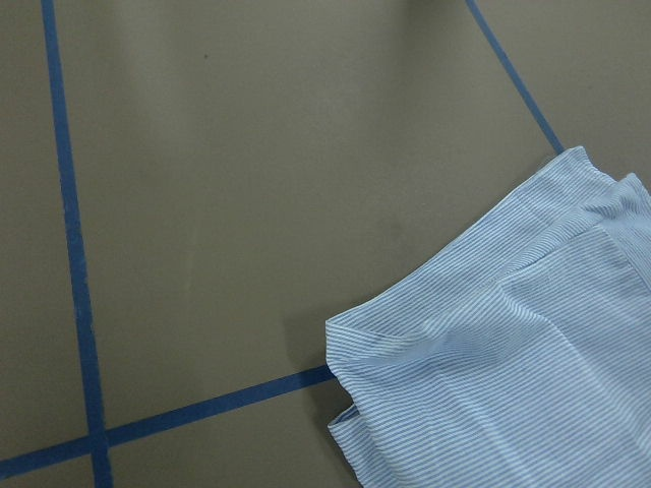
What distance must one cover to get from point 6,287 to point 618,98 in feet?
1.76

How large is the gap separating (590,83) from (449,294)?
0.28 metres

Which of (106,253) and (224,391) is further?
(106,253)

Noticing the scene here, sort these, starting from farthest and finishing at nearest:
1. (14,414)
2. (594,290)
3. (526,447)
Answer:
(594,290), (526,447), (14,414)

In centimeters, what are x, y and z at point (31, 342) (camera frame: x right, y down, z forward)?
(-17.9, 5.8, 28.6)

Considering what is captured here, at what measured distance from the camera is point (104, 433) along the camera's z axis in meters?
0.27

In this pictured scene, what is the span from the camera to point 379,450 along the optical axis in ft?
0.93

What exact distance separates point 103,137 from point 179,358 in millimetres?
181

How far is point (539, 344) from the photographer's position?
1.065ft

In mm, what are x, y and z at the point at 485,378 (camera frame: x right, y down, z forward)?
(104, 86, 308)

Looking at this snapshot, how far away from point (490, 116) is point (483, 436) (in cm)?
27.1

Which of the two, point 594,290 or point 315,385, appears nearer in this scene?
point 315,385

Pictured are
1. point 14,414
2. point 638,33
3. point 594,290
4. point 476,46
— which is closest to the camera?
point 14,414

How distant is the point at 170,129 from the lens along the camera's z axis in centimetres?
36.7

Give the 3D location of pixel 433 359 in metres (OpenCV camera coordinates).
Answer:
(0.070, 0.073, 0.306)

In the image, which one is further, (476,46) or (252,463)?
(476,46)

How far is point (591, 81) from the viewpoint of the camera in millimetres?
460

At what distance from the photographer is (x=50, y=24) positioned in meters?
0.40

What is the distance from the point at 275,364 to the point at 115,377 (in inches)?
3.77

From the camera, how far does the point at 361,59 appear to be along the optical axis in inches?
16.88

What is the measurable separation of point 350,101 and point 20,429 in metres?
0.33

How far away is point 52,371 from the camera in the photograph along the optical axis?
281 mm

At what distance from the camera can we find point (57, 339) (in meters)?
0.29
